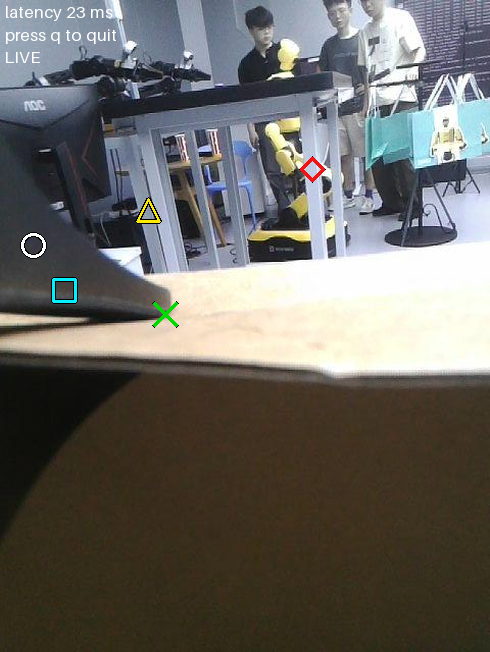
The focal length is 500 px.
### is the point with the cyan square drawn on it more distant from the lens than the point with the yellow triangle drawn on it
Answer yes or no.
no

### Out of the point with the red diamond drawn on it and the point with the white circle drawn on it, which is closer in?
the point with the white circle drawn on it

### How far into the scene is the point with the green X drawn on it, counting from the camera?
approximately 11.0cm

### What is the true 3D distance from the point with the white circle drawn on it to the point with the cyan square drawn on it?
approximately 1.0cm

